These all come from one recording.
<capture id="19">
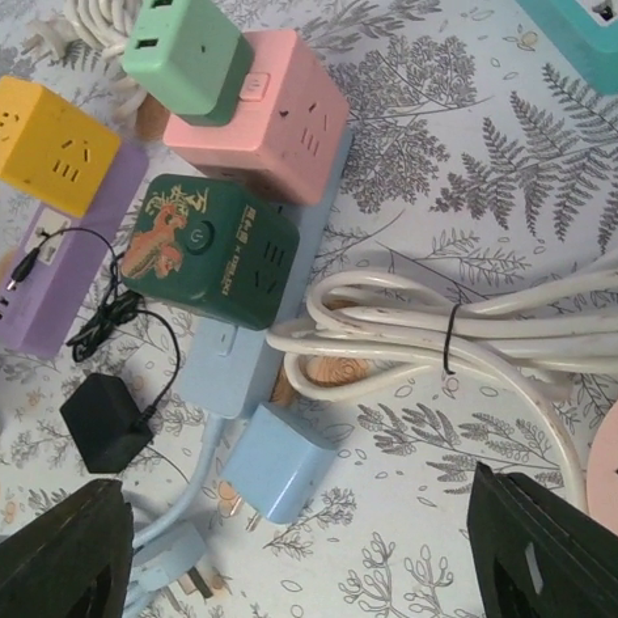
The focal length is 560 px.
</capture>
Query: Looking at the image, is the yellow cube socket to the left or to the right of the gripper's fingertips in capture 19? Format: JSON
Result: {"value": "left"}
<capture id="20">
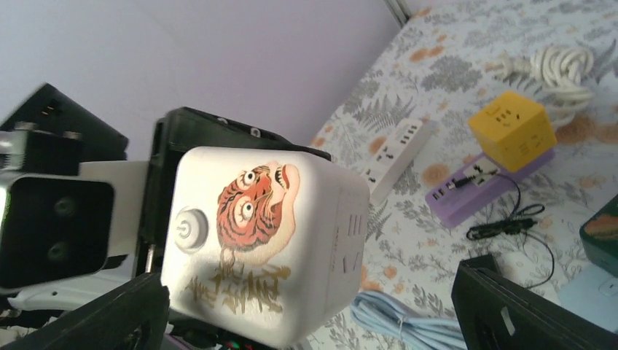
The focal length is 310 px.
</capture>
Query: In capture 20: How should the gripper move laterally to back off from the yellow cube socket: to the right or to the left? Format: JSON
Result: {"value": "left"}
